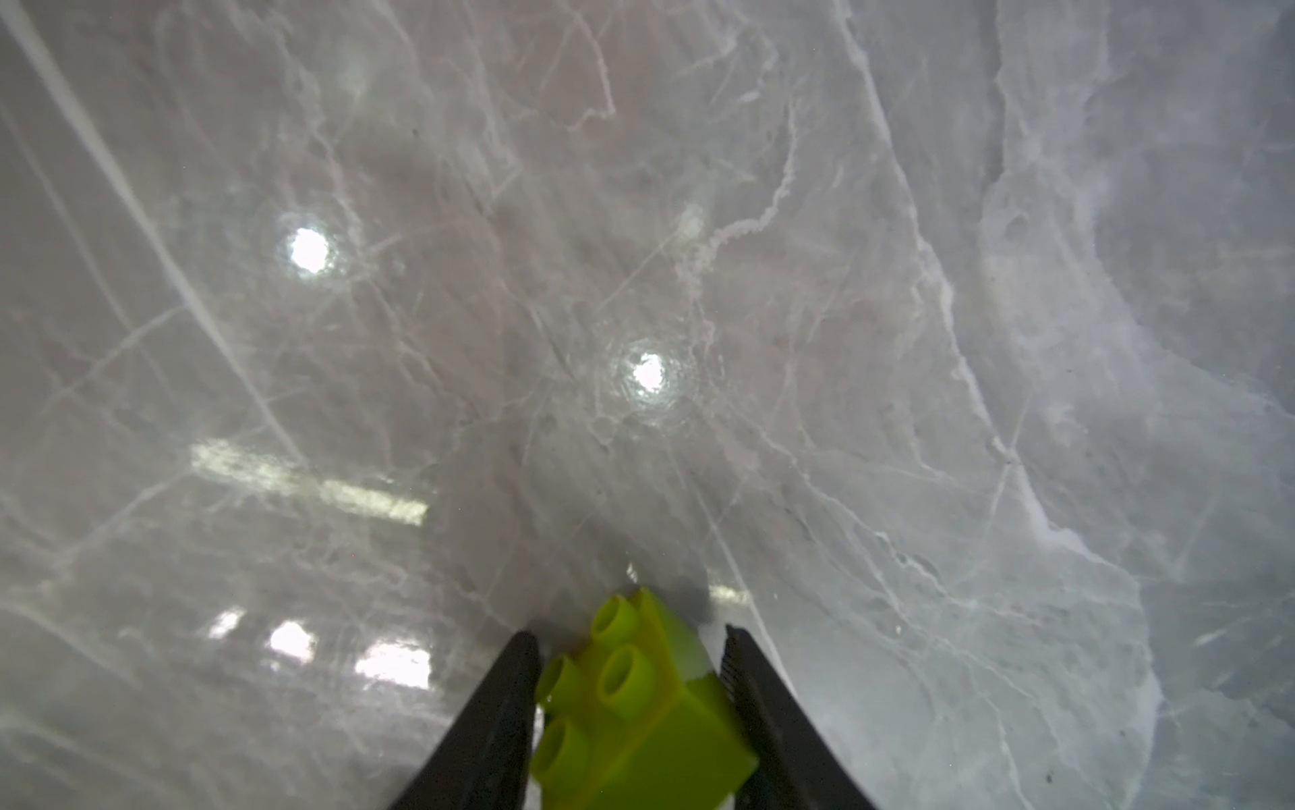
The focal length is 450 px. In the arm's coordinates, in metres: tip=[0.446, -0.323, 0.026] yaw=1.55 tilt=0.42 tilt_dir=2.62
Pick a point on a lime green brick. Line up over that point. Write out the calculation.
Lime green brick: at (641, 744)
Going straight down, the gripper lands at: (633, 654)
Offset right in the image ≈ -0.004 m
Offset up in the image ≈ 0.001 m
Image right, in the arm's axes = (cos(yaw), sin(yaw)) = (cos(1.55), sin(1.55)) = (0.021, 1.000)
Image up, in the arm's axes = (-sin(yaw), cos(yaw)) = (-1.000, 0.021)
Move = offset right · image right + offset up · image up = -0.004 · (0.021, 1.000) + 0.001 · (-1.000, 0.021) = (-0.001, -0.004) m
Target = tip + move = (0.446, -0.323) + (-0.001, -0.004) = (0.445, -0.327) m
Length of the move = √((-0.001)² + (-0.004)²) = 0.004 m
Lined up already (within 0.02 m)? 0.004 < 0.02, so yes
